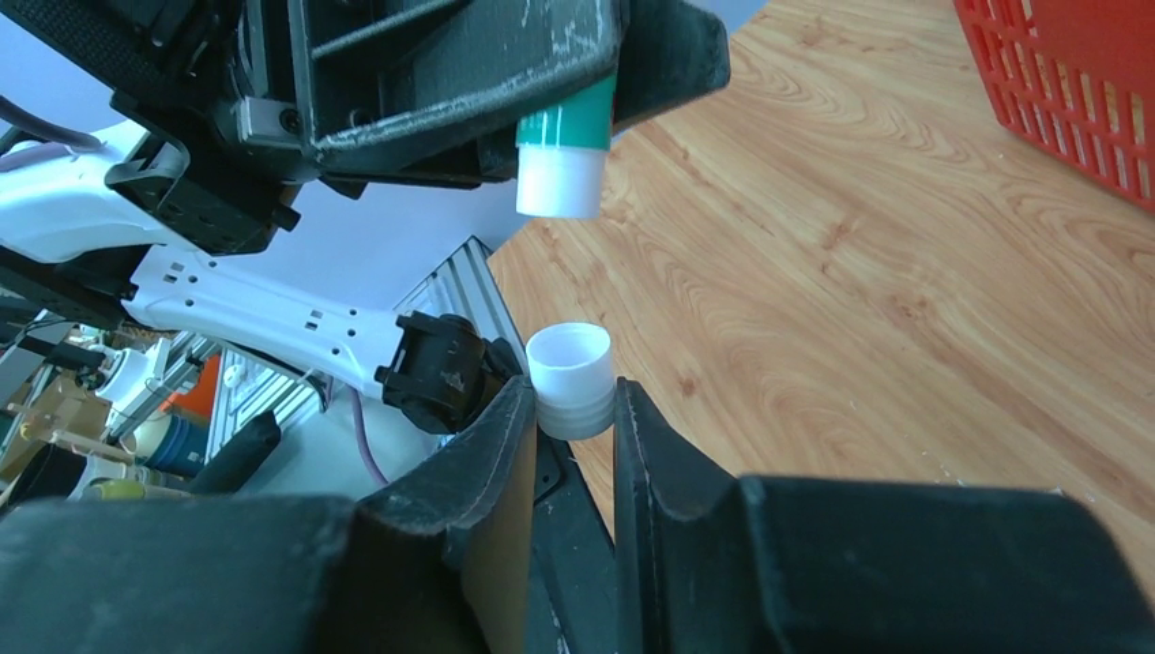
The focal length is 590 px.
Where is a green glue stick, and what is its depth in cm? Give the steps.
Location: (563, 135)
Endpoints: (516, 140), (608, 148)
Size in the image = √((608 − 516)² + (148 − 140)²) = 92 px
Actual size ≈ 1.8 cm
Distance = focal length × actual size / size in the image = 590 × 1.8 / 92 = 11.5 cm
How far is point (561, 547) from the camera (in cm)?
46.6
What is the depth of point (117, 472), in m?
2.152
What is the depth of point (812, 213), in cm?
48.6
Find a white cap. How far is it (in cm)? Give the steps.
Location: (559, 170)
Endpoints: (517, 180), (602, 184)
Size in the image = √((602 − 517)² + (184 − 180)²) = 85 px
Actual size ≈ 1.7 cm
Distance = focal length × actual size / size in the image = 590 × 1.7 / 85 = 11.8 cm
